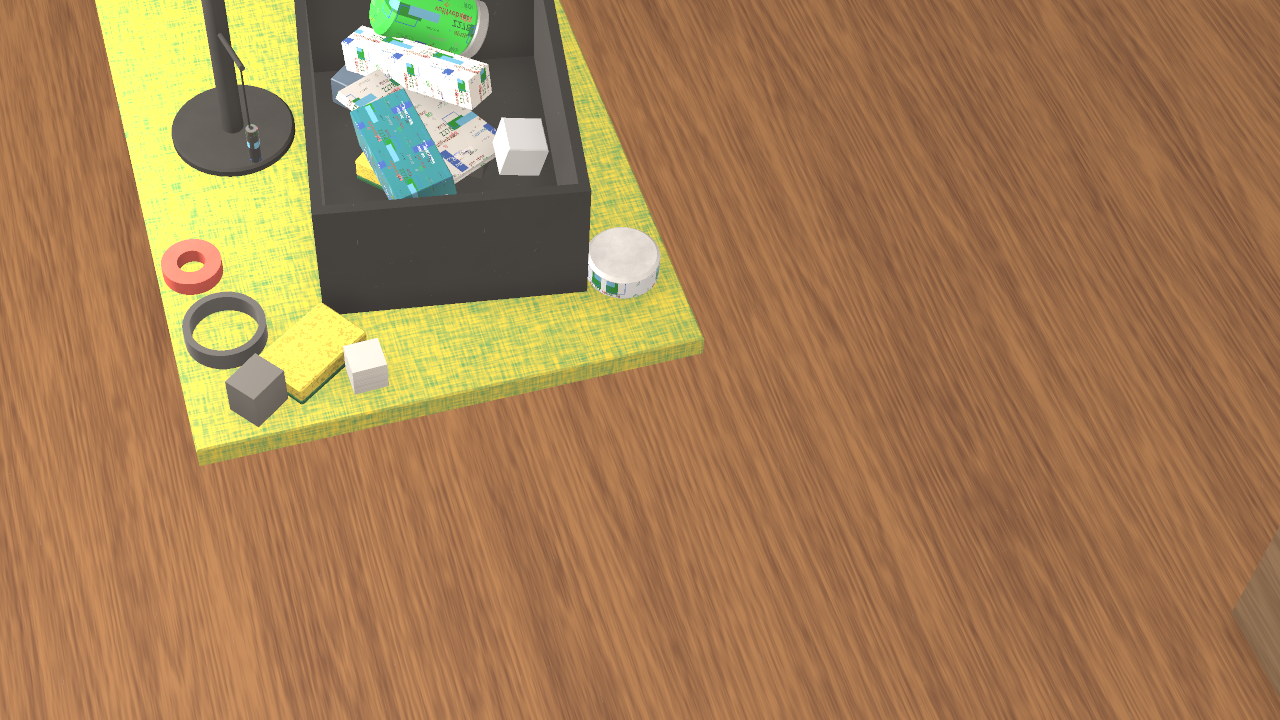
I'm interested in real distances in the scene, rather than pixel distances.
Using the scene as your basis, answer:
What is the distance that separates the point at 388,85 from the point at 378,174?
14.4cm

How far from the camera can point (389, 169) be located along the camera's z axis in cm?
217.4

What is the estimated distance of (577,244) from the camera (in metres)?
2.220

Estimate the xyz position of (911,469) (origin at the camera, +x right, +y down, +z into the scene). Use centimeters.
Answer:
(45.1, 18.2, 331.4)

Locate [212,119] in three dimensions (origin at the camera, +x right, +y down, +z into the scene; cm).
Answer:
(-51.6, -29.0, 240.6)

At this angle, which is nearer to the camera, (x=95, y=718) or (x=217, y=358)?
(x=217, y=358)

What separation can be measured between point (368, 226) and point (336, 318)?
5.08 inches

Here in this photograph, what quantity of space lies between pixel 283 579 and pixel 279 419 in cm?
102.3

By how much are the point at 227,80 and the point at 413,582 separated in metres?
1.062

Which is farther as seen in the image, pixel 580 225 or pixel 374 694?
pixel 374 694

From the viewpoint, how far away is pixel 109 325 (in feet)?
11.212

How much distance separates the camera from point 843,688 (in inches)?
120.34

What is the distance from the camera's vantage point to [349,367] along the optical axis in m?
2.165

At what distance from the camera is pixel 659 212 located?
3.637 meters

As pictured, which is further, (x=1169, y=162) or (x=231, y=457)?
(x=1169, y=162)

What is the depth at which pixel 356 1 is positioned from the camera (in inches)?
94.42

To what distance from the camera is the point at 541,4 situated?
7.747 ft

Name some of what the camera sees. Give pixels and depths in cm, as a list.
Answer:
- battery (253,143): 228.4 cm
- jar (433,23): 232.3 cm
